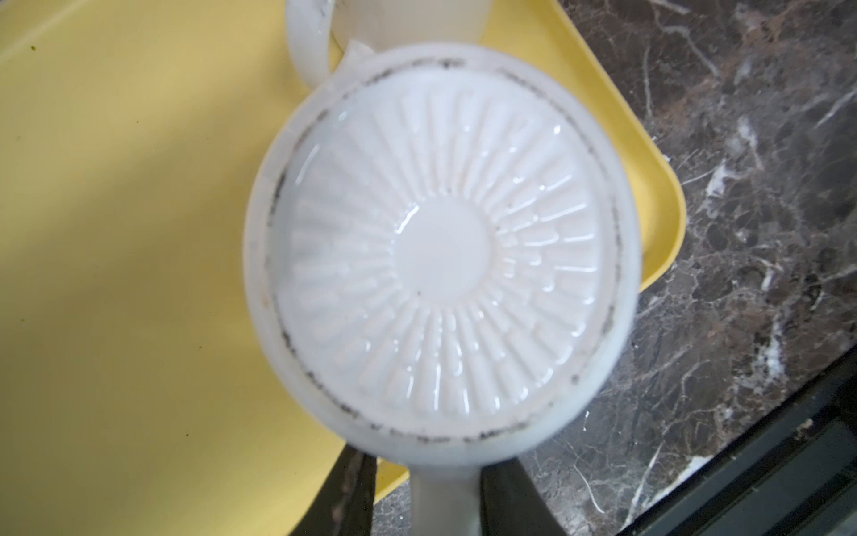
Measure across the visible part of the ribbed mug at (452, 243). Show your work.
Actual span ≈ 8.5 cm
Opposite edges: (310, 413), (575, 98)
Apparent span = sqrt((575 - 310)^2 + (413 - 98)^2) = 412 px
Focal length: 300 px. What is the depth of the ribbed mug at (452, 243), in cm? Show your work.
Depth = focal length * actual span / apparent span = 300 * 8.5 / 412 = 6.2 cm
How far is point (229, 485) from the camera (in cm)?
14.5
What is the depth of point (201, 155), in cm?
14.7
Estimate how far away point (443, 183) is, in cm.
6.8
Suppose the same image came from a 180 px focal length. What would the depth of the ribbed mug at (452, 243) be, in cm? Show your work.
Depth = focal length * actual span / apparent span = 180 * 8.5 / 412 = 3.7 cm
